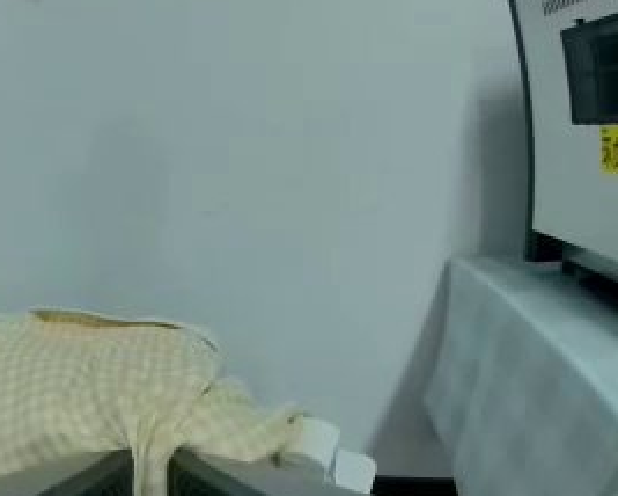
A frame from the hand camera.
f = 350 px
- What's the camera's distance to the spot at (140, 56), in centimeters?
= 73.3
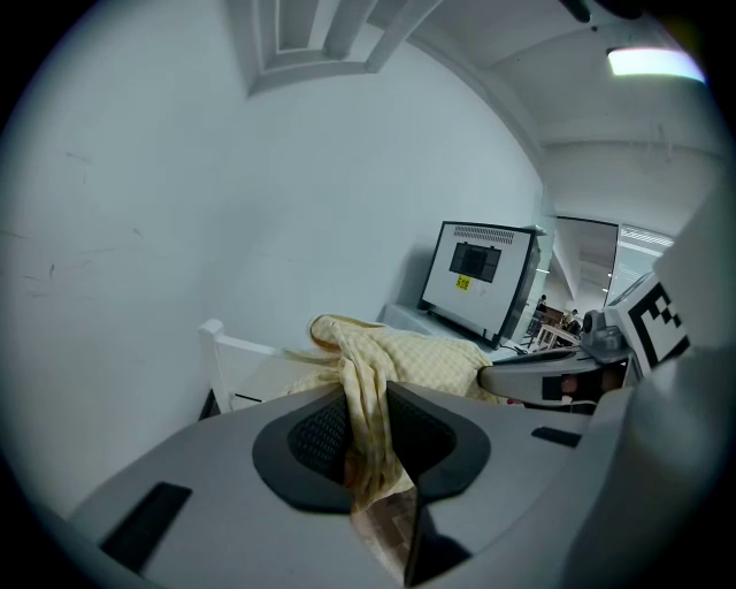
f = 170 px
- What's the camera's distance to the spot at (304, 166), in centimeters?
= 62.1
